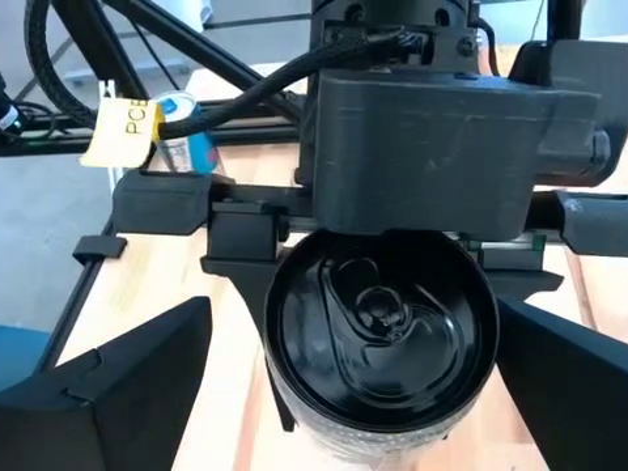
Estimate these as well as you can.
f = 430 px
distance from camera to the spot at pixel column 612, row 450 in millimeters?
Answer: 68 millimeters
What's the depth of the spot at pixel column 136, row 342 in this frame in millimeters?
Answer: 77 millimeters
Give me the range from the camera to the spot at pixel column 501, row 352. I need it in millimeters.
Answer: 98 millimeters
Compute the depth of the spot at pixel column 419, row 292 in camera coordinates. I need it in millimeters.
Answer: 104 millimeters
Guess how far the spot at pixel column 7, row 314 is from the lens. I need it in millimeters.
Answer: 1462 millimeters
